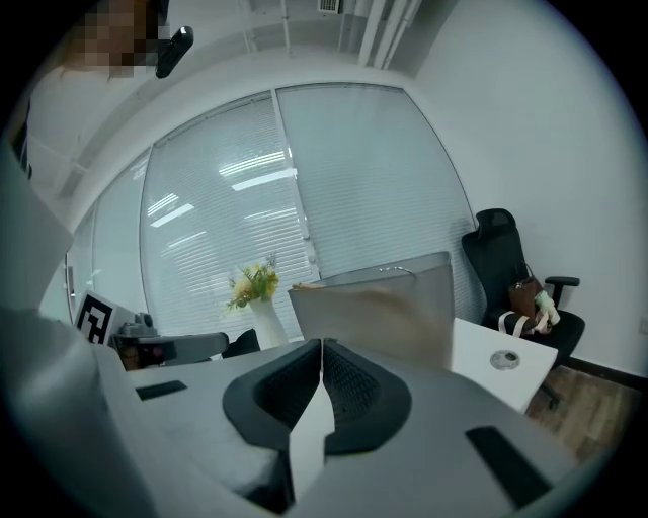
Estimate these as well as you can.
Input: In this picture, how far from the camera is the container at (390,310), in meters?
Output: 0.207 m.
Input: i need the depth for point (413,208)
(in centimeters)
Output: 74.7 cm.
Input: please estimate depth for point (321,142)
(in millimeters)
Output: 733 mm.
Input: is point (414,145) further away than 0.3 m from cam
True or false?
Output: True.
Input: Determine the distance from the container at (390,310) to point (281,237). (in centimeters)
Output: 59.8 cm.
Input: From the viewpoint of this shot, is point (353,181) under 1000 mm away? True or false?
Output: True.
